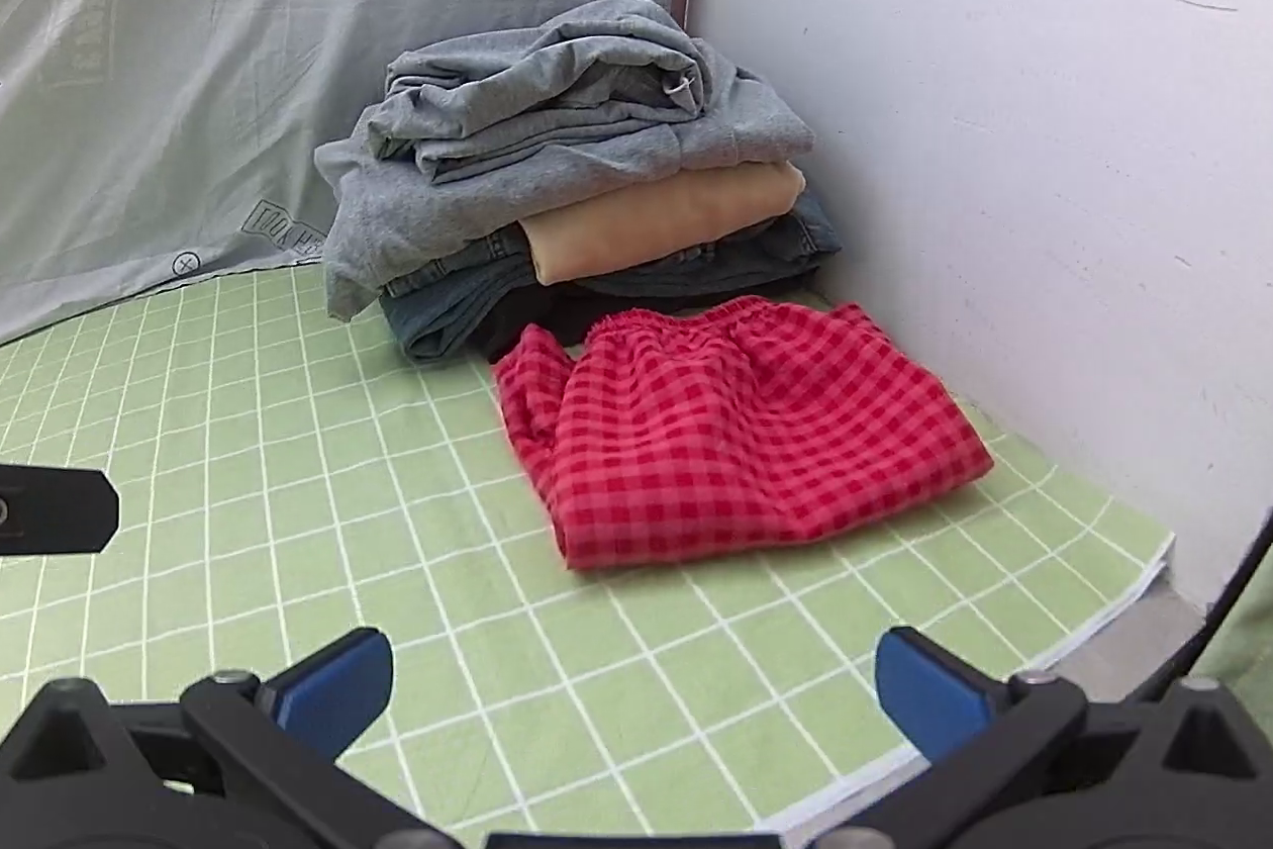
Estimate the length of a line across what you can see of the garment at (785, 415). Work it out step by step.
Actual size ~ 25.0 cm
Edge pixels: (519, 457), (945, 391)
Size in pixels = sqrt((945 - 519)**2 + (457 - 391)**2) = 431 px
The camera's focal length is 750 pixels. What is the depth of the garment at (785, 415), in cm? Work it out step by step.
Depth = focal length * actual size / size in pixels = 750 * 25.0 / 431 = 43.5 cm
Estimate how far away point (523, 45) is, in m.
0.510
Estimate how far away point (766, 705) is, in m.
0.305
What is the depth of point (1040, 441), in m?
0.448
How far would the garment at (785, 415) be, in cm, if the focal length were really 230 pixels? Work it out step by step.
Depth = focal length * actual size / size in pixels = 230 * 25.0 / 431 = 13.3 cm
